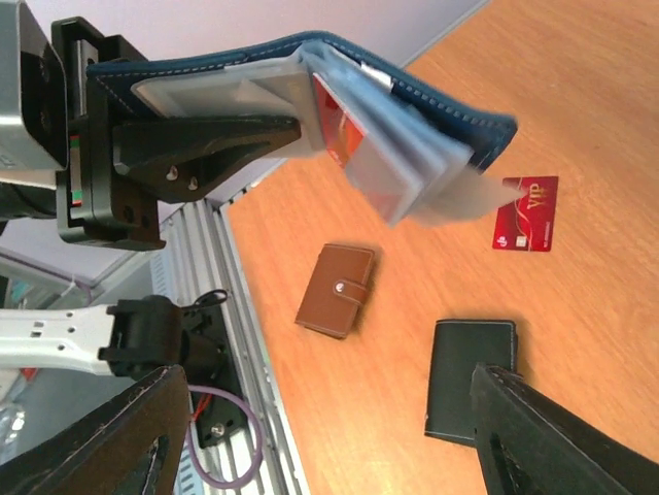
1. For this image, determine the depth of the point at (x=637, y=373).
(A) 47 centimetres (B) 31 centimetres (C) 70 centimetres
B
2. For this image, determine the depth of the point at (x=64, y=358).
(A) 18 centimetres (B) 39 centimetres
B
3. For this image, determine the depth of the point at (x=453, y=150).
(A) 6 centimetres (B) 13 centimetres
B
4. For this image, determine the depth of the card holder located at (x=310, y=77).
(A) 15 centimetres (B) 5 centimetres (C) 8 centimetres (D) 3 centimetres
A
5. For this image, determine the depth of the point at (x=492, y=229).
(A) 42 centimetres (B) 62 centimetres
A
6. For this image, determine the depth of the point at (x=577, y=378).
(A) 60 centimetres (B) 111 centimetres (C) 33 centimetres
C
